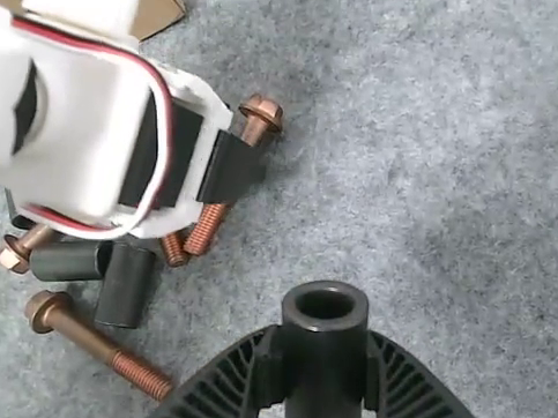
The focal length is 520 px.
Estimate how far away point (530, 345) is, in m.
0.20
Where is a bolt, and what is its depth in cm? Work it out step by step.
Pixel: (50, 312)
Edge pixels: (29, 300), (167, 378)
Apparent size = √((167 - 29)² + (378 - 300)²) = 159 px
Physical size ≈ 7.0 cm
Distance from the camera = focal length × physical size / apparent size = 520 × 7.0 / 159 = 22.9 cm
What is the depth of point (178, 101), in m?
0.16
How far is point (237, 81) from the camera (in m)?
0.25
